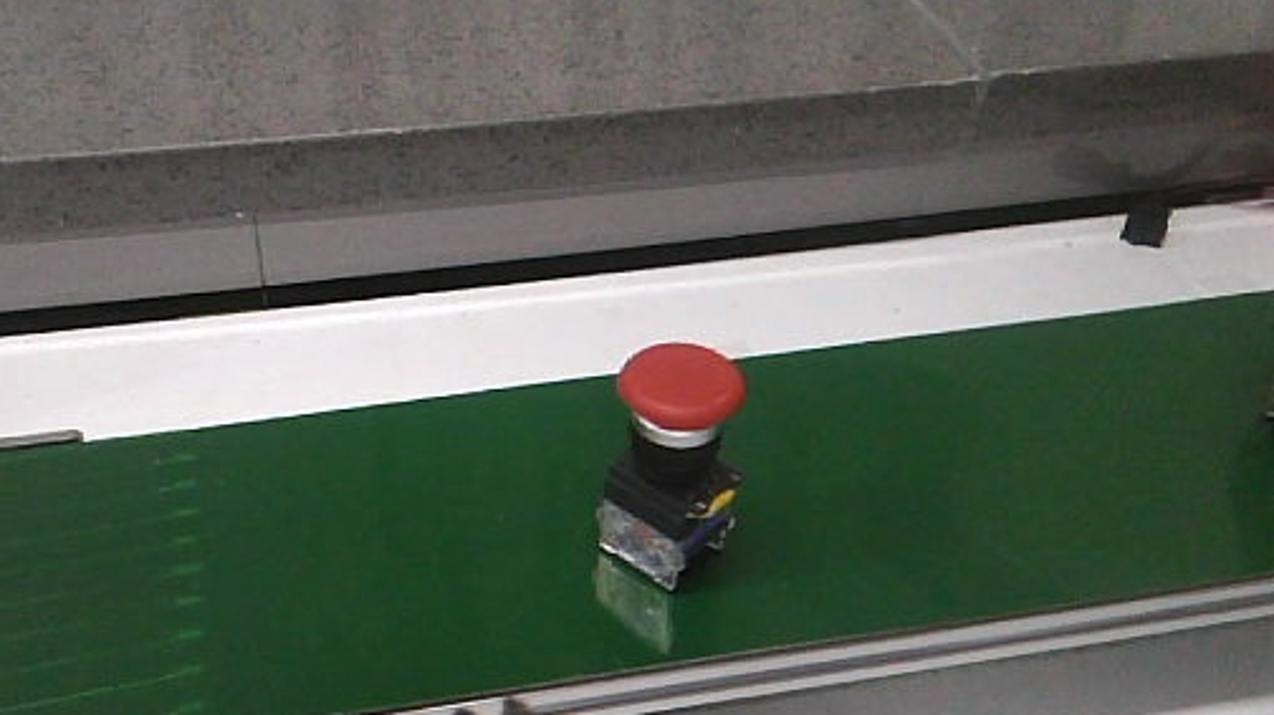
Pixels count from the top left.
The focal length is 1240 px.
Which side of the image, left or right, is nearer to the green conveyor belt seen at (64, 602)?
left
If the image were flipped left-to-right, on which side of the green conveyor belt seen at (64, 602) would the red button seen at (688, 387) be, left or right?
left
